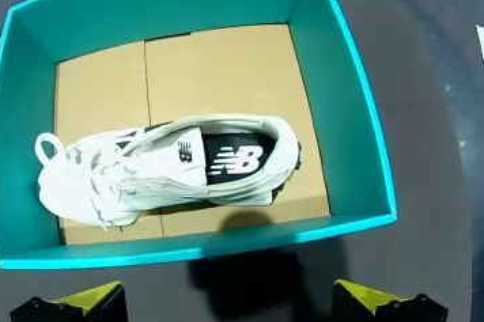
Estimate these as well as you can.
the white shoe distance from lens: 251 mm
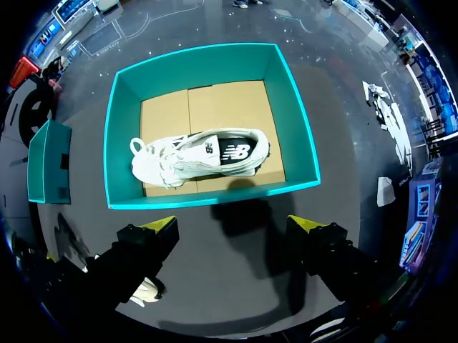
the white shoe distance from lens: 251 mm
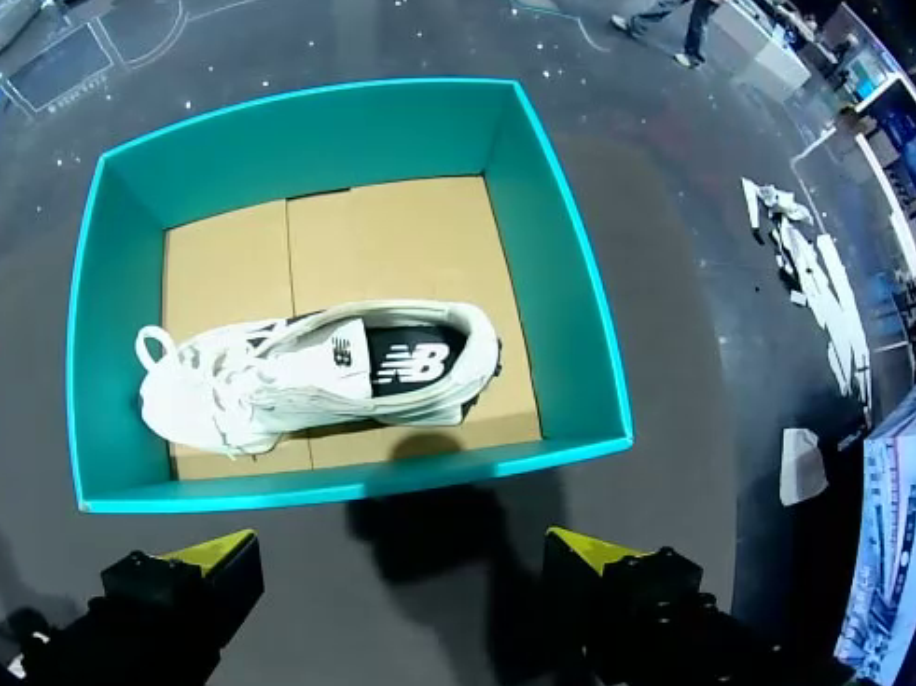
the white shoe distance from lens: 250 mm
